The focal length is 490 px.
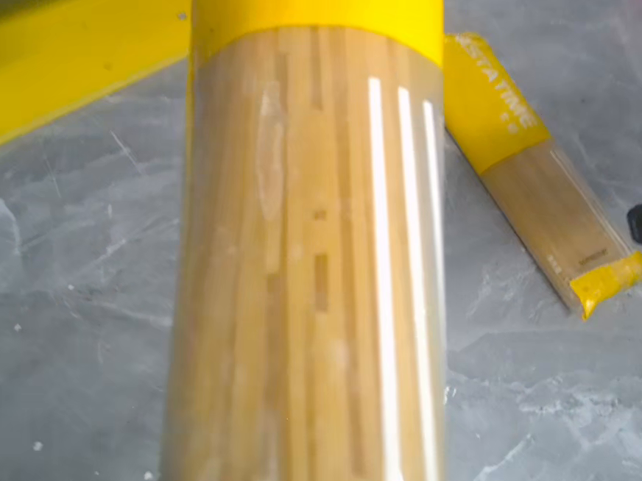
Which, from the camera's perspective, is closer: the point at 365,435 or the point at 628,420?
the point at 365,435

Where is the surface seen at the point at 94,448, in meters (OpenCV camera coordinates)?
(-0.142, 0.119, 0.319)

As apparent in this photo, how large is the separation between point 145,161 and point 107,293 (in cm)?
10.6

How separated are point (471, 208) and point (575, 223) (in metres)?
0.080

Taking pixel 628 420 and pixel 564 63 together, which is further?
pixel 564 63

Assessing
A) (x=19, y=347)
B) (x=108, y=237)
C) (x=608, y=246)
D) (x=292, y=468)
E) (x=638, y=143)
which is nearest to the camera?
(x=292, y=468)

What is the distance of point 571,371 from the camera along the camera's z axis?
1.276 feet

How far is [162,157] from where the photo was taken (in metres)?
0.405

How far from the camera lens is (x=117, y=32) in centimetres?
43.2

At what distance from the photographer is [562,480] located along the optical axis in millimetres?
358

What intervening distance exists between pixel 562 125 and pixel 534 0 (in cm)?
17.4

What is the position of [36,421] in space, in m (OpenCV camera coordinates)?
(-0.180, 0.105, 0.319)

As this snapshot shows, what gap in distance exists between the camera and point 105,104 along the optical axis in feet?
1.365

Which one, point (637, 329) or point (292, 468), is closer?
point (292, 468)

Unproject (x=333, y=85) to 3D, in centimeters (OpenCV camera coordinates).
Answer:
(0.2, -2.1, 7.0)

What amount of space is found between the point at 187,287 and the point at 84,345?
1.036 ft

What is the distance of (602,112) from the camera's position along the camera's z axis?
50.4cm

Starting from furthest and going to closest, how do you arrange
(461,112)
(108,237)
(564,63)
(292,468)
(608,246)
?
1. (564,63)
2. (461,112)
3. (608,246)
4. (108,237)
5. (292,468)

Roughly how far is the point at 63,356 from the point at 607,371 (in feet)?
1.282

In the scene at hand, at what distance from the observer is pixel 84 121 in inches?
15.98

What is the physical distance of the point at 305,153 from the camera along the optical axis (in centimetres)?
6.6

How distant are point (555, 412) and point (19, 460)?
0.355 metres

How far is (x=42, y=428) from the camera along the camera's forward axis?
31.8 centimetres
